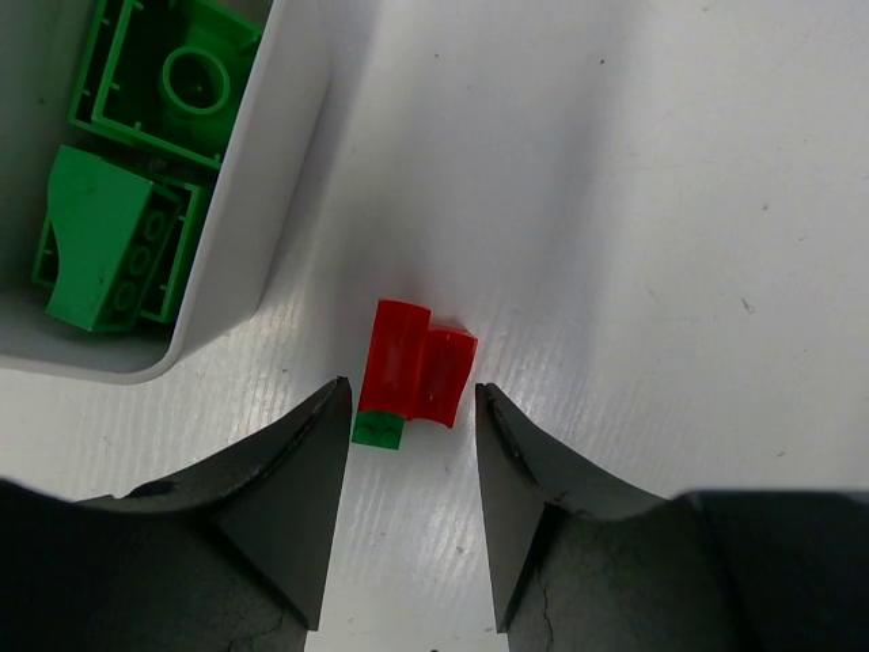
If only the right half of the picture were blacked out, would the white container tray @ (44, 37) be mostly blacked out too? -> No.
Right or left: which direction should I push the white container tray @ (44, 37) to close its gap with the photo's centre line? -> Right.
